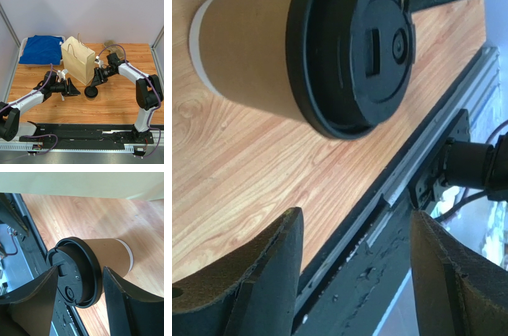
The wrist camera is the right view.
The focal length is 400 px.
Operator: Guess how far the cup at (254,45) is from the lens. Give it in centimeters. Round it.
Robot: 19 cm.
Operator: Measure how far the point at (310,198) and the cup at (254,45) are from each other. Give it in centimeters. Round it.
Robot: 17 cm.
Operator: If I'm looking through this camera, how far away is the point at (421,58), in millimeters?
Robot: 471 mm.
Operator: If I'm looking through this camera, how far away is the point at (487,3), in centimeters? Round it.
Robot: 68 cm.
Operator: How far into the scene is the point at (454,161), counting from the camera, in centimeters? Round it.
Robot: 53 cm.
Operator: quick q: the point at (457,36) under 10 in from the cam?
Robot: No.
